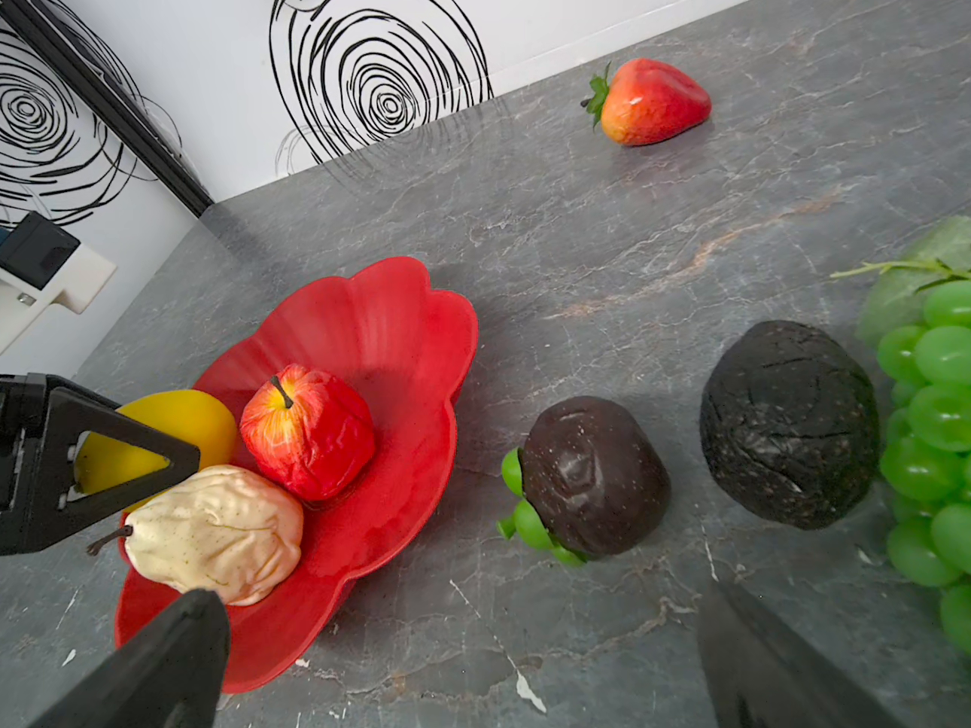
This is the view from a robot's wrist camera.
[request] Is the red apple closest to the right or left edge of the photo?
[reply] Left.
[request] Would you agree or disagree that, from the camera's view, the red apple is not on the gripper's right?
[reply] Agree.
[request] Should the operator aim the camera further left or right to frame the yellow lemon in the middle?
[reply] Left.
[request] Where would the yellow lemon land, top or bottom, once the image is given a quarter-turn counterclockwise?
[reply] Bottom.
